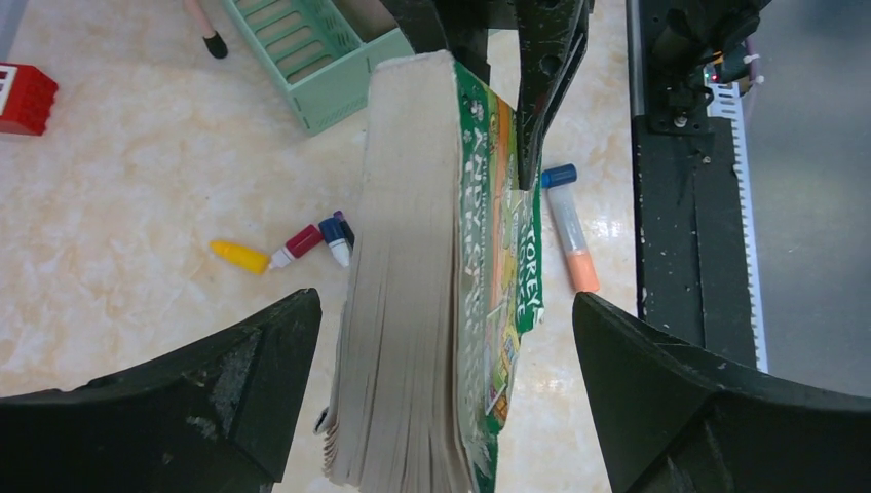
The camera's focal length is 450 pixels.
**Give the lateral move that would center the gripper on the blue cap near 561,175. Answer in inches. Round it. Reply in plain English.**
Compared with the fingertips, the blue cap near 561,175 sits off to the side by 5 in right.

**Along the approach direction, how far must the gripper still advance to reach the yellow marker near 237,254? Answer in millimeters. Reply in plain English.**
The along-axis distance from the fingertips to the yellow marker near 237,254 works out to 194 mm.

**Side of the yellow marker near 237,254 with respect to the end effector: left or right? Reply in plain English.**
For alignment with the yellow marker near 237,254, the direction of travel is left.

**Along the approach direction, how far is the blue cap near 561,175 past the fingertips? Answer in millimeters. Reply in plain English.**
The fingertips would draw even with the blue cap near 561,175 after a forward move of 283 mm.

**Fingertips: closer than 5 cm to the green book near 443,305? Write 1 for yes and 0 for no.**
1

